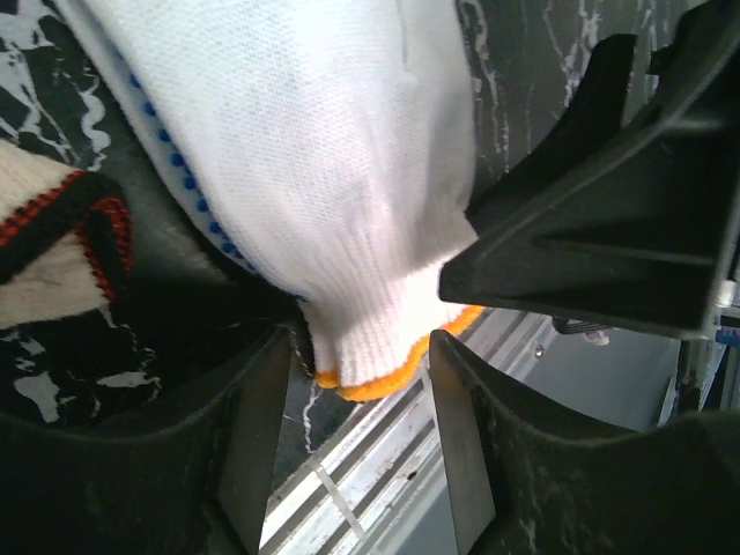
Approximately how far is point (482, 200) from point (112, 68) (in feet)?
0.483

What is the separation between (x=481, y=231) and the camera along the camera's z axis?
0.204 meters

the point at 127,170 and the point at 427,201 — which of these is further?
the point at 427,201

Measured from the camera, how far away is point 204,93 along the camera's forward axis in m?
0.114

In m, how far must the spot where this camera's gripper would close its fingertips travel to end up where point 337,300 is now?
0.015

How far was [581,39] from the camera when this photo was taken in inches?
11.50

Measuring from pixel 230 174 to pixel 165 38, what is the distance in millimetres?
35

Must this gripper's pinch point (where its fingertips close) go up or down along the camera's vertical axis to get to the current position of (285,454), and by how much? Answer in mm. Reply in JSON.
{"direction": "down", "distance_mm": 49}

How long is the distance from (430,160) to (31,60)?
0.124m

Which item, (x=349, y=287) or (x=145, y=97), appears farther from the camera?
(x=349, y=287)

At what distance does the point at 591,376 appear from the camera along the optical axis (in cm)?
42.7

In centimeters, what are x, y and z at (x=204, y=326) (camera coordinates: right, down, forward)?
(-4.9, 1.4, 14.2)

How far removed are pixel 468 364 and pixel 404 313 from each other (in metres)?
0.062

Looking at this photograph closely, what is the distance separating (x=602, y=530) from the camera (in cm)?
4.6

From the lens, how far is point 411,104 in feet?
0.538

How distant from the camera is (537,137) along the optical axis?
273mm

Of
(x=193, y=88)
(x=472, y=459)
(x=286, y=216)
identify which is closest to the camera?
(x=472, y=459)

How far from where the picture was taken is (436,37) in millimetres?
172

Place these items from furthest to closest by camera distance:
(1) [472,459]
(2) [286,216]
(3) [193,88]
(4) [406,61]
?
(4) [406,61]
(2) [286,216]
(3) [193,88]
(1) [472,459]

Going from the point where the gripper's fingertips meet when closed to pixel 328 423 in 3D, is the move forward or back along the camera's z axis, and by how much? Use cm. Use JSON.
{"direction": "forward", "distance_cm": 4.1}

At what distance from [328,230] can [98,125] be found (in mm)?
68

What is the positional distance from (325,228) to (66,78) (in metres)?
0.076

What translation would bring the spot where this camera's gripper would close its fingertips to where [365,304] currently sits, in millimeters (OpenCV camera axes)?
(2, -11, 10)

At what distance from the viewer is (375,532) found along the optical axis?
22.7cm

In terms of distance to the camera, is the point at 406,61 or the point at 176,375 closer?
the point at 176,375

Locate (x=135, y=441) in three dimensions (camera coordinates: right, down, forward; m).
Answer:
(-0.025, 0.017, 0.049)

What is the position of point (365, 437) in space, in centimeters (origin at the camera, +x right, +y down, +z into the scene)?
(0.2, 7.2, 20.9)
